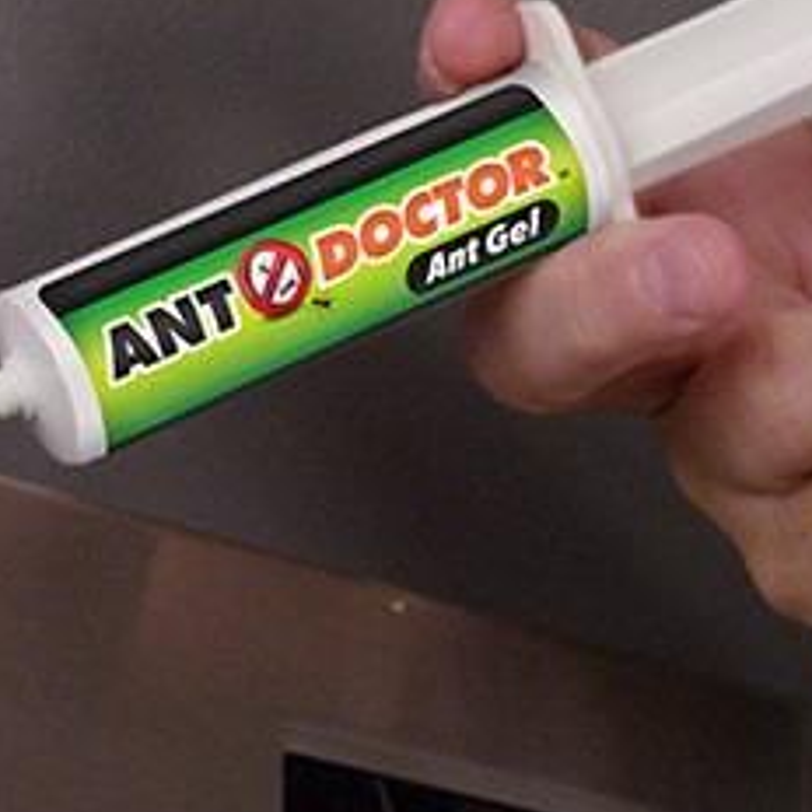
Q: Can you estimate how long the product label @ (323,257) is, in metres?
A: 0.072 m
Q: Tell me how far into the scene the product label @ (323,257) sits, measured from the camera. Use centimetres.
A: 86.1 cm
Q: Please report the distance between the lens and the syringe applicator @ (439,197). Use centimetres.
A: 87.2 cm
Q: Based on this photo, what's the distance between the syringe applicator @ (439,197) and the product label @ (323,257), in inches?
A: 0.8 in
